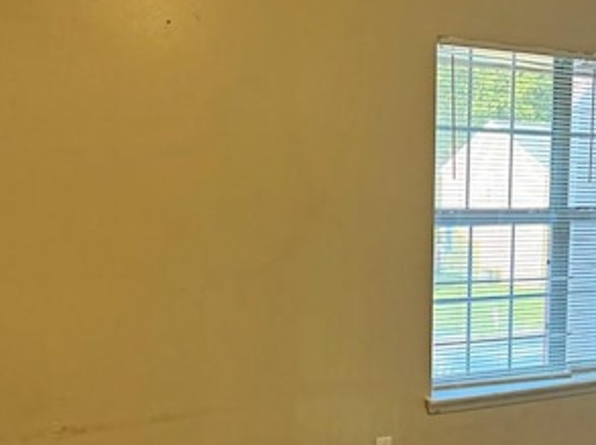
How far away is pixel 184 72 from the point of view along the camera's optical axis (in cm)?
306

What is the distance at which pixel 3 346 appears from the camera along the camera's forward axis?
2875 mm

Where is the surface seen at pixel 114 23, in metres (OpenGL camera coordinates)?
(-0.54, 0.59, -2.97)

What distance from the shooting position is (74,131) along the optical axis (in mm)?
2931

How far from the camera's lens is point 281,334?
324 centimetres

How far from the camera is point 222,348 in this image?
3157mm

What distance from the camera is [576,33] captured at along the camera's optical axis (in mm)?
3739

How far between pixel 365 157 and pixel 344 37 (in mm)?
415

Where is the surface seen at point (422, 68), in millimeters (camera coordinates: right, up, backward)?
(454, 561, -3439)

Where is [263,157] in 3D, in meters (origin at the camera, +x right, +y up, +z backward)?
(-0.11, 0.21, -3.18)

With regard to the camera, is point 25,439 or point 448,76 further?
point 448,76

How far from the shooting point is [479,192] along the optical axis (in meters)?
3.61

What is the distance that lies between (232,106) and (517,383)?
62.9 inches

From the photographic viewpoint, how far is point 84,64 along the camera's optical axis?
2.94 meters

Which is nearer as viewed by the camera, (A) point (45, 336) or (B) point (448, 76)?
(A) point (45, 336)

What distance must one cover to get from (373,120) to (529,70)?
2.47ft

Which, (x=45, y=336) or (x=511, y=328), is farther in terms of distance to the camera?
(x=511, y=328)

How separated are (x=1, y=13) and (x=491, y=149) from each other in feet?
5.84

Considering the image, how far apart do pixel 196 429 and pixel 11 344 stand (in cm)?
65

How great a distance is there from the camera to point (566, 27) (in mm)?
3717

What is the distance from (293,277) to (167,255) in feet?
1.45
